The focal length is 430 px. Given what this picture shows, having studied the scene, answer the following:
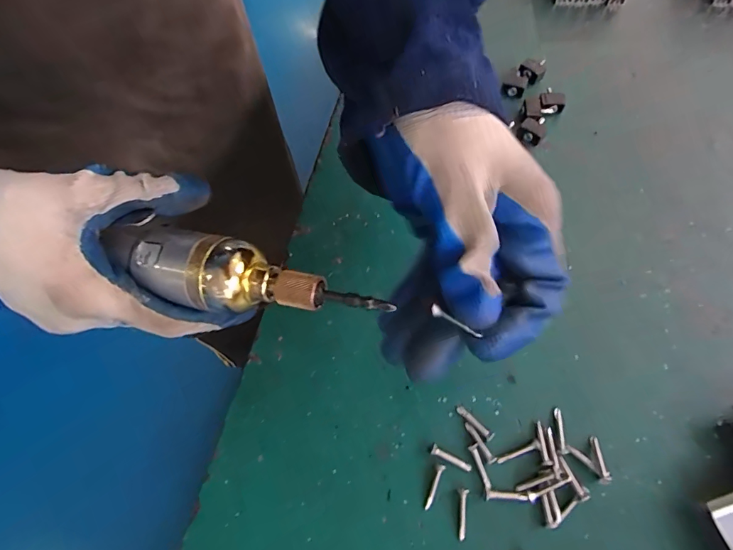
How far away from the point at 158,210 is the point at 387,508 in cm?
20.2

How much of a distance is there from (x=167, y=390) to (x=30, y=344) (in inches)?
18.63

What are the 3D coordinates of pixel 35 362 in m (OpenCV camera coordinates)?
(-1.063, 0.279, 1.368)

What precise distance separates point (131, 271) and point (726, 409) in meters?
0.348

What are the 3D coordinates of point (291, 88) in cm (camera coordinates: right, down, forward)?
(-13.6, -33.8, 77.4)

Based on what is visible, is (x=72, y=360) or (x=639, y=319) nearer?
(x=639, y=319)

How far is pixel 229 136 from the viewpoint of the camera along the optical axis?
0.501 metres

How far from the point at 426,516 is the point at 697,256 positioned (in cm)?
24.8

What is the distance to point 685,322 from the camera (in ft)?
0.896

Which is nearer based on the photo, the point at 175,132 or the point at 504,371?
the point at 504,371

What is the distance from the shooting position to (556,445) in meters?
0.243

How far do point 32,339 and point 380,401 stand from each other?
153.3cm

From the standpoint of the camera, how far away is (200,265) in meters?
0.212

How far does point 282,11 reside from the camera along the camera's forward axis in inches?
28.67

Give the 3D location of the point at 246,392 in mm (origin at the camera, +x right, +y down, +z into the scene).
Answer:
(-74, 73, 265)

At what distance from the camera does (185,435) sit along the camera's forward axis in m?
1.635

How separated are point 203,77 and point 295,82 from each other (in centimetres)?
37.4

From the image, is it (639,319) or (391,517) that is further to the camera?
(639,319)

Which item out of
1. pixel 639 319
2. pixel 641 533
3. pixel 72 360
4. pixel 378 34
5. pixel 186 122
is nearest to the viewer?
pixel 378 34

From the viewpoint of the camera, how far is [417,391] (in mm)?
261

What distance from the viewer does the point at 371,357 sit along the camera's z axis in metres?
0.272

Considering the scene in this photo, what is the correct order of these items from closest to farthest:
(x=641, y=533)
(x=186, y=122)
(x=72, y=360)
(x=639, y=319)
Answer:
(x=641, y=533), (x=639, y=319), (x=186, y=122), (x=72, y=360)

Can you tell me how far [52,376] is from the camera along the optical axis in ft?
4.643
